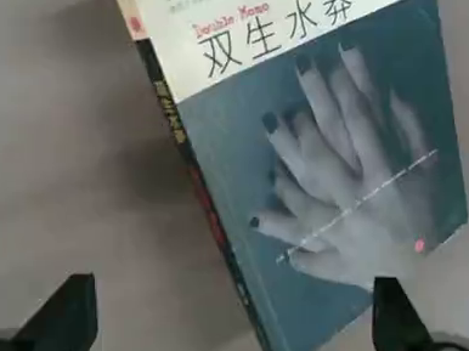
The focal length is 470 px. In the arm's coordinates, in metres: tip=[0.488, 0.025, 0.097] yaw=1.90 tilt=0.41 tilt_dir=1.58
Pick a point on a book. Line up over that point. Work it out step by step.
Book: pixel (303, 118)
Where the gripper would land: (175, 181)
Offset right in the picture ≈ 0.059 m
Offset up in the picture ≈ 0.036 m
Picture right, in the arm's axes = (cos(yaw), sin(yaw)) = (cos(1.90), sin(1.90)) = (-0.323, 0.946)
Picture up, in the arm's axes = (-sin(yaw), cos(yaw)) = (-0.946, -0.323)
Move = offset right * picture right + offset up * picture up = 0.059 * (-0.323, 0.946) + 0.036 * (-0.946, -0.323) = (-0.053, 0.044) m
New position = tip + move = (0.488, 0.025) + (-0.053, 0.044) = (0.435, 0.069) m
Distance to move = sqrt((-0.053)^2 + 0.044^2) = 0.069 m
Already lined up (within 0.02 m)? 0.069 >= 0.02, so no
